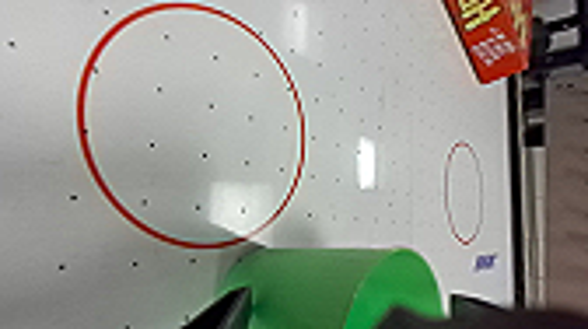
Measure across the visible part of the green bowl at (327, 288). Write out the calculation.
Actual size ≈ 10.8 cm
Opposite edges: (222, 288), (435, 288)
Apparent size = 435 - 222 = 213 px
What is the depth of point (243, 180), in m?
0.171
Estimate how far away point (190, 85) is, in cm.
15.4
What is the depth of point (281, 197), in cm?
18.8
